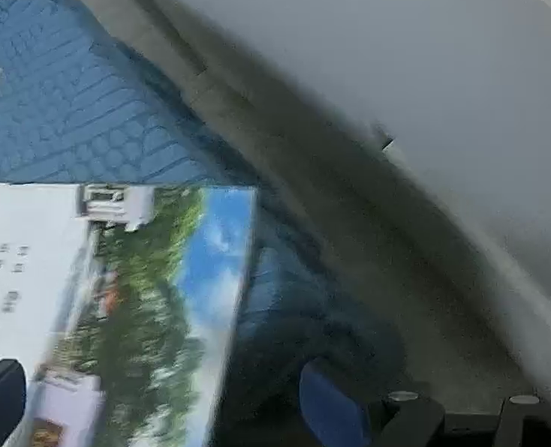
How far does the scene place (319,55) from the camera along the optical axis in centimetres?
29.2

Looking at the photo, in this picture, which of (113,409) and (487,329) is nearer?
(113,409)

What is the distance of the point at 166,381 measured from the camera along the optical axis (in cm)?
19.6

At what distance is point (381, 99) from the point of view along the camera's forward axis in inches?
10.59

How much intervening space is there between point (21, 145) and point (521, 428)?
0.288 meters

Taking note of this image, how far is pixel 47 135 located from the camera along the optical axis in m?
0.281

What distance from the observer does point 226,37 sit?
44.0 centimetres

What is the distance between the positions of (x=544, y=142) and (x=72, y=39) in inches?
10.84

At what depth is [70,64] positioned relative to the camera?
0.303 meters

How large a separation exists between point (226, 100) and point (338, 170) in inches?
7.82

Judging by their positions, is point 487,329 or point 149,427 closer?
point 149,427

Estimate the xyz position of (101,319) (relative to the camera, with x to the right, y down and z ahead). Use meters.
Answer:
(-0.070, 0.040, 0.217)

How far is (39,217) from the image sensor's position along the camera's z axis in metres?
0.252

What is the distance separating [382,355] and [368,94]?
15.4 cm

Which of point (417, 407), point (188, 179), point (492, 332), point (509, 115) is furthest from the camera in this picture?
point (492, 332)

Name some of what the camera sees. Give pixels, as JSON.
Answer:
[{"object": "white panel", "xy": [380, 36]}]

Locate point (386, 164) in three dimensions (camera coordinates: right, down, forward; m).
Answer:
(0.075, -0.039, 0.362)

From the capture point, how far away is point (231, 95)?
25.67 inches
